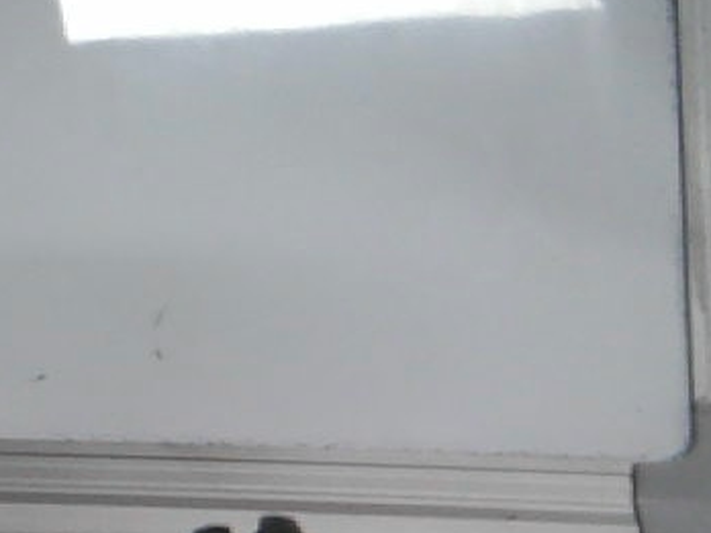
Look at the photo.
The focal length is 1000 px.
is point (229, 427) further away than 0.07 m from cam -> yes
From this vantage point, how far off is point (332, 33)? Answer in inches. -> about 7.9 in
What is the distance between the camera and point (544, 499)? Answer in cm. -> about 17.7 cm
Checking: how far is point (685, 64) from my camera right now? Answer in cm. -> about 20.1 cm
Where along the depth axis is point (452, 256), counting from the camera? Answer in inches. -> about 7.5 in
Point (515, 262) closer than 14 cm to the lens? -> no
